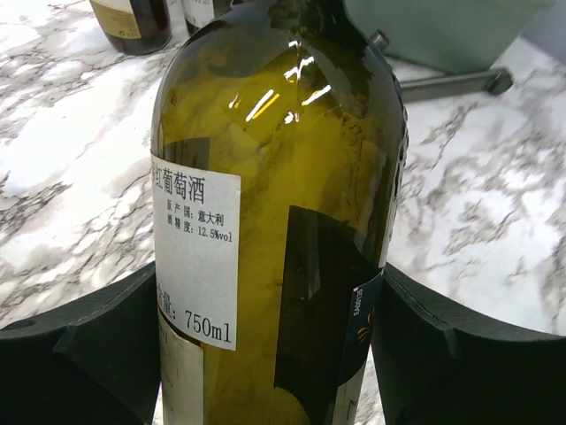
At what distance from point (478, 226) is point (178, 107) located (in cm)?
32.1

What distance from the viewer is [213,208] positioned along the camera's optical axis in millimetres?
77

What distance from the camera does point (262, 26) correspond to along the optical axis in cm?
7.8

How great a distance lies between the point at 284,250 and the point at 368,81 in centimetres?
4.4

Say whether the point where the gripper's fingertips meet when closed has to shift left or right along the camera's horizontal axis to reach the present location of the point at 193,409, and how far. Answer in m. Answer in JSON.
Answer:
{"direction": "left", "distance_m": 0.019}

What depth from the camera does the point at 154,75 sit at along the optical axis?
376 mm

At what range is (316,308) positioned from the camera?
3.38 inches

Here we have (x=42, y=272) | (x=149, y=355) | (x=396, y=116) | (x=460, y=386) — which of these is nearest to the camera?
(x=460, y=386)

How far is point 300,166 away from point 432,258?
0.883ft

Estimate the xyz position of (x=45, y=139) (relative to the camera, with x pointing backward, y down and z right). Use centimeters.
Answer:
(-32.9, -7.4, -23.1)

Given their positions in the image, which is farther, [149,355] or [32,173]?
[32,173]

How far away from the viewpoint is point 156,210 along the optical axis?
93mm

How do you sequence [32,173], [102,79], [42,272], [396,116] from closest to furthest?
[396,116] → [42,272] → [32,173] → [102,79]

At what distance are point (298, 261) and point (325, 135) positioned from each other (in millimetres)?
29

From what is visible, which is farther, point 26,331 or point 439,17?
point 439,17

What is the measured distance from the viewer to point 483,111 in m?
0.393

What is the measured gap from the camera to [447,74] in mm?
411

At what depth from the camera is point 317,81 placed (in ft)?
0.241

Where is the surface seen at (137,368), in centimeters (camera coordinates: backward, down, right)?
(-10.1, 4.4, -4.4)

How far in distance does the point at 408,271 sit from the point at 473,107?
0.738 feet

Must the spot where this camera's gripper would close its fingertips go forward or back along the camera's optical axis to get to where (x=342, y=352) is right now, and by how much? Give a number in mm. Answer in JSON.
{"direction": "back", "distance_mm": 55}

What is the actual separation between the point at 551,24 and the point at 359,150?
559mm

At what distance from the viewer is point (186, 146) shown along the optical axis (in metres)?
0.078

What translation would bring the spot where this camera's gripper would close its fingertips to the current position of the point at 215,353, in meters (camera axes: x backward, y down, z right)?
(0.061, 0.016, -0.011)

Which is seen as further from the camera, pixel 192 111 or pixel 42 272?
pixel 42 272

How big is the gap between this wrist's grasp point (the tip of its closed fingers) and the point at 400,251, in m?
0.191

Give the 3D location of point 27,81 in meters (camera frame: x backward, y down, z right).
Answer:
(-0.359, -0.142, -0.270)
